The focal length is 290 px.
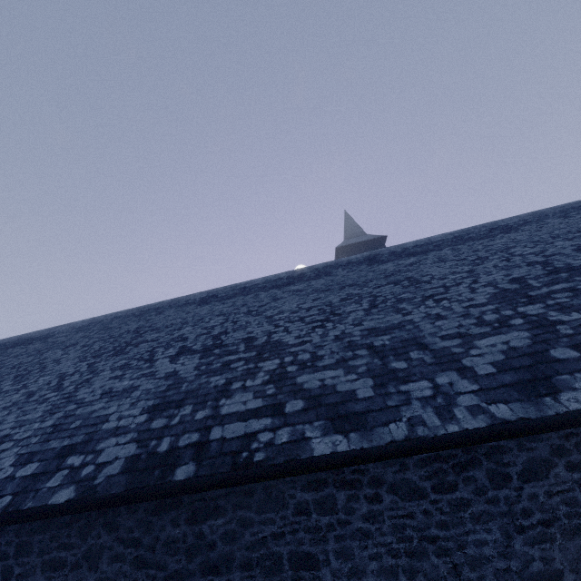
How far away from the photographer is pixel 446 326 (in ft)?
20.4

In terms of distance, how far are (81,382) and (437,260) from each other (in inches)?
454

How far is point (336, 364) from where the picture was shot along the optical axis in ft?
19.5

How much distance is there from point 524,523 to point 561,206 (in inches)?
498

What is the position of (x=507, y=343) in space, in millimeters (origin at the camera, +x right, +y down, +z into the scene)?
(3893, 955, 5223)

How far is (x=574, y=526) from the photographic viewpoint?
349cm

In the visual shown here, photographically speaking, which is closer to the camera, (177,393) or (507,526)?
(507,526)

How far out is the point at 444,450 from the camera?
400 centimetres

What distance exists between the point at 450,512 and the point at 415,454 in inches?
31.1

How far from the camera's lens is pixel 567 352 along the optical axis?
15.3 feet

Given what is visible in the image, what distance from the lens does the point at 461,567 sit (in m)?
3.54

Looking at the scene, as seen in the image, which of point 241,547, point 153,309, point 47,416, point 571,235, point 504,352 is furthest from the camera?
point 153,309

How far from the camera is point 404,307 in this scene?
297 inches

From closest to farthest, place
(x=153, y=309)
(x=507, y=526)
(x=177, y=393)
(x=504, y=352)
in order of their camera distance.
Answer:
(x=507, y=526) → (x=504, y=352) → (x=177, y=393) → (x=153, y=309)

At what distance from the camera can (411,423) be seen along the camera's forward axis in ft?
13.8

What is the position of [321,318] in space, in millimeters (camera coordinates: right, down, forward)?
(876, 774, 8125)

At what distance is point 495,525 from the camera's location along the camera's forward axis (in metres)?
3.62

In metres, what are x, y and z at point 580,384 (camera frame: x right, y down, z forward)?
(4.09, 1.32, 4.09)

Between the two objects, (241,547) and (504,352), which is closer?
(241,547)

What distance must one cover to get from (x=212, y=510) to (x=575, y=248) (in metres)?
10.7

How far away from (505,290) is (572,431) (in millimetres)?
3932

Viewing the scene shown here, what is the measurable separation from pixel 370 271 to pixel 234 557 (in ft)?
29.3

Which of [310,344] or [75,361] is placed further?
[75,361]
